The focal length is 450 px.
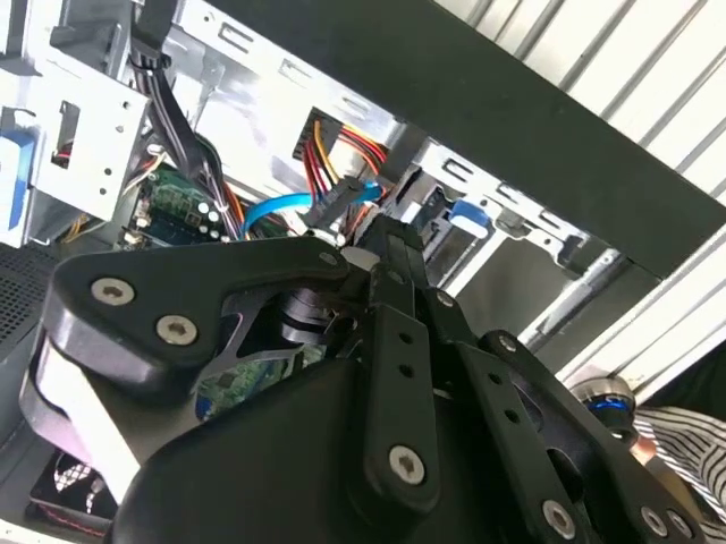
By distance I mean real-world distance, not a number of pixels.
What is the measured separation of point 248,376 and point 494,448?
1.334 ft

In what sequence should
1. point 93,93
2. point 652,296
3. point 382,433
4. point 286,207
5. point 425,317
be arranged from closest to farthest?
point 382,433, point 425,317, point 93,93, point 286,207, point 652,296

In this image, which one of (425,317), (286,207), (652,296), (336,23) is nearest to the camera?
(425,317)

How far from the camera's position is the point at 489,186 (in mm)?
175

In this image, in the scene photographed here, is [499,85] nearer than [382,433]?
No

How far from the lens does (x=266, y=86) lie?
1.047 feet

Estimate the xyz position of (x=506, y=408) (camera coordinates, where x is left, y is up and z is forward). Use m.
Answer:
(-0.028, -0.026, 0.085)

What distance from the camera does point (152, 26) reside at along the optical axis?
148 millimetres

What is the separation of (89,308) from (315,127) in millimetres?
142

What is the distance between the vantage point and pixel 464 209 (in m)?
0.192

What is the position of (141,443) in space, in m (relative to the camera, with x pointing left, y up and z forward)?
(0.031, -0.024, 0.062)

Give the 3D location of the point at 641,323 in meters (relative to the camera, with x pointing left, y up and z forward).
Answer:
(-0.269, -0.051, 0.427)

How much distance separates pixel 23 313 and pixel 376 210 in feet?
0.801

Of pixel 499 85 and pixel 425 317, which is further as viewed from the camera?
pixel 499 85

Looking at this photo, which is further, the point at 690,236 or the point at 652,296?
the point at 652,296

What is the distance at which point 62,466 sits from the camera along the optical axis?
14.05 inches

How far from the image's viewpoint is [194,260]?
8.8 cm

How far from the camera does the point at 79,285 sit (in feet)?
0.228

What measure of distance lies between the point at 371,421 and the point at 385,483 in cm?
1.0

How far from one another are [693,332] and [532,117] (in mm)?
397

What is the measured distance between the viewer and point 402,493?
2.32 inches

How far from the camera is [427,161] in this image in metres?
0.171

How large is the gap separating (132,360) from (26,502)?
383 mm
